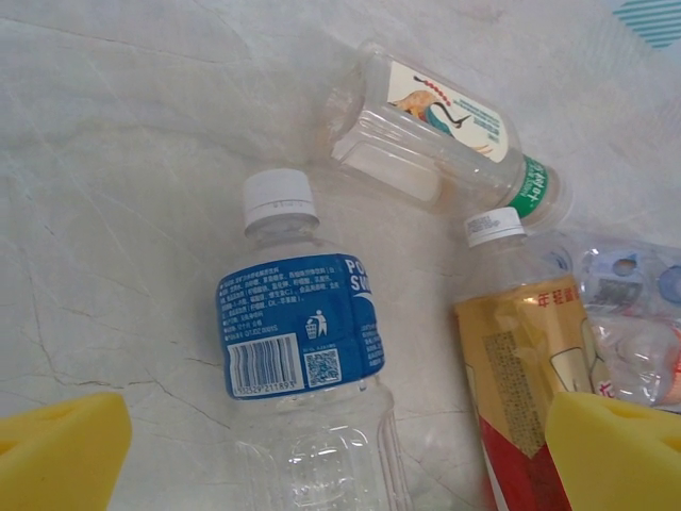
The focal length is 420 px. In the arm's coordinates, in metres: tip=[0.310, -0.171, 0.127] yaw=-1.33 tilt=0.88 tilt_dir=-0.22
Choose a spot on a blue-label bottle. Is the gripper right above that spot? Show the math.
Blue-label bottle: pixel (298, 341)
Where the gripper would land: (248, 405)
Gap right in the image ≈ 0.010 m
Gap up in the image ≈ 0.021 m
Image right, in the arm's axes = (cos(yaw), sin(yaw)) = (cos(-1.33), sin(-1.33)) = (0.238, -0.971)
Image up, in the arm's axes = (-sin(yaw), cos(yaw)) = (0.971, 0.238)
Move = gap right × image right + gap up × image up = 0.010 × (0.238, -0.971) + 0.021 × (0.971, 0.238) = (0.023, -0.005) m
Target = tip + move = (0.310, -0.171) + (0.023, -0.005) = (0.333, -0.176) m
Distance to move = √(0.023² + (-0.005)²) = 0.024 m
Lined up (within 0.02 m)? 0.024 ≥ 0.02, so no
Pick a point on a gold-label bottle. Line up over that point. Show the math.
Gold-label bottle: pixel (532, 374)
Where the gripper would land: (248, 405)
Gap right in the image ≈ 0.135 m
Gap up in the image ≈ 0.011 m
Image right, in the arm's axes = (cos(yaw), sin(yaw)) = (cos(-1.33), sin(-1.33)) = (0.238, -0.971)
Image up, in the arm's axes = (-sin(yaw), cos(yaw)) = (0.971, 0.238)
Move = gap right × image right + gap up × image up = 0.135 × (0.238, -0.971) + 0.011 × (0.971, 0.238) = (0.043, -0.128) m
Target = tip + move = (0.310, -0.171) + (0.043, -0.128) = (0.353, -0.299) m
Distance to move = √(0.043² + (-0.128)²) = 0.135 m
Already lined up (within 0.02 m)? 0.135 ≥ 0.02, so no
